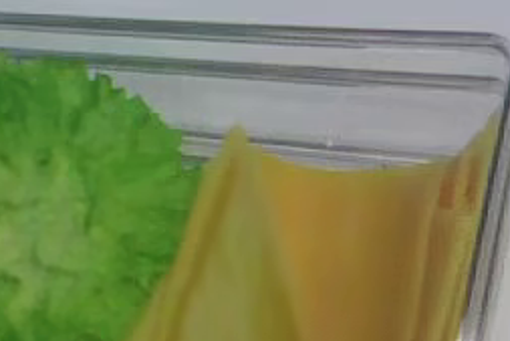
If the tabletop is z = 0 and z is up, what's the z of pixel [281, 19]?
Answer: ~0.0 centimetres
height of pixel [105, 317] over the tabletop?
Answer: ~3.5 centimetres
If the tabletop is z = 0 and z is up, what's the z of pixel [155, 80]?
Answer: ~2.6 centimetres
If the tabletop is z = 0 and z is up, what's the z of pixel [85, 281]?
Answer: ~3.7 centimetres
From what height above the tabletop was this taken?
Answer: ~30.0 centimetres
